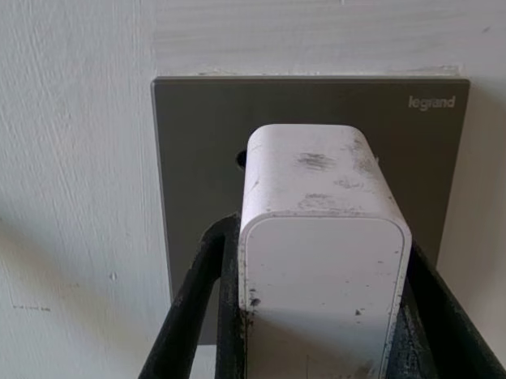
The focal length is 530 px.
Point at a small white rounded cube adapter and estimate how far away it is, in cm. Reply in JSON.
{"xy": [319, 283], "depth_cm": 9.7}
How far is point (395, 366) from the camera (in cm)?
10.1
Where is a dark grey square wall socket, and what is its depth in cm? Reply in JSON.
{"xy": [439, 146], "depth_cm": 15.1}
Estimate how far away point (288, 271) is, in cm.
9.6
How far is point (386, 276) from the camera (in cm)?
9.6
